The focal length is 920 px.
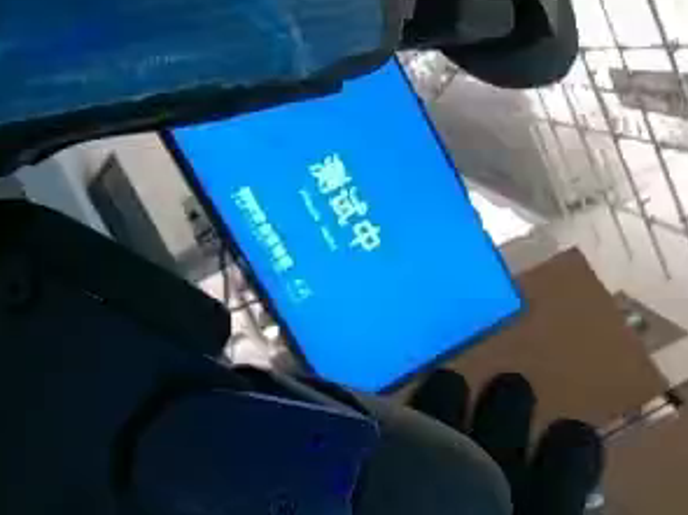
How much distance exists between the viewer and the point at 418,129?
55.74 inches

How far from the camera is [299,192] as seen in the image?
1.380 m

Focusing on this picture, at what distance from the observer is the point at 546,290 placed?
3.928 metres

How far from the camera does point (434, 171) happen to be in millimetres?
1426

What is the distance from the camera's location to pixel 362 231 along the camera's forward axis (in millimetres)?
1405

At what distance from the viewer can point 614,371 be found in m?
3.869

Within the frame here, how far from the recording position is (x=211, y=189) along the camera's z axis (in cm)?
135.1

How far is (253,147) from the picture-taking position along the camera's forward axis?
53.57 inches
